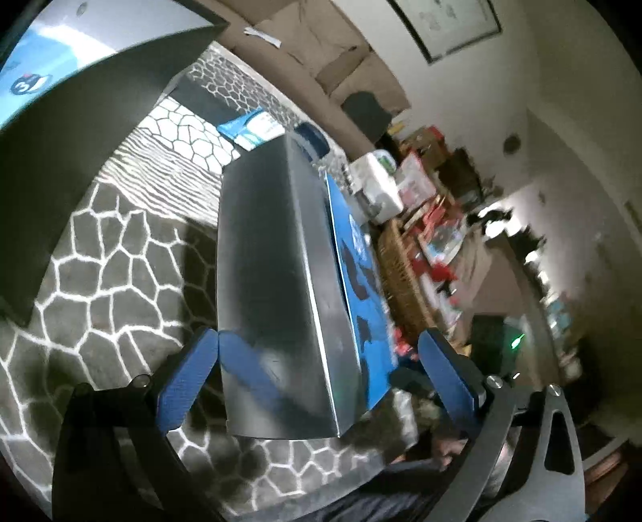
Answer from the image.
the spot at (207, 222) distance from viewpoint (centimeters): 21
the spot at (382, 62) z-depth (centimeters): 137
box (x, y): (281, 281)
